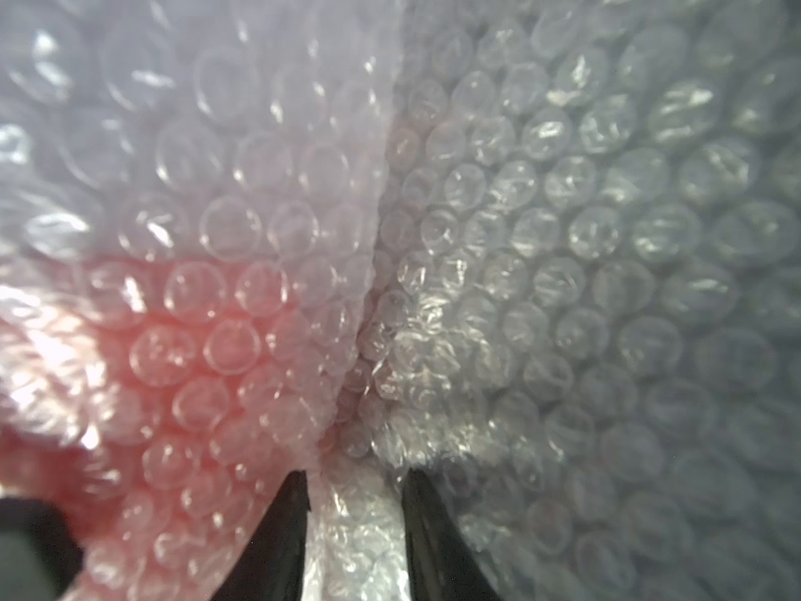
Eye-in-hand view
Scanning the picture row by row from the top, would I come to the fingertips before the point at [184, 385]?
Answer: no
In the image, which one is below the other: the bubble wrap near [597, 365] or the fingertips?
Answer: the fingertips
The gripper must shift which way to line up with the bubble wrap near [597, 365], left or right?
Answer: right
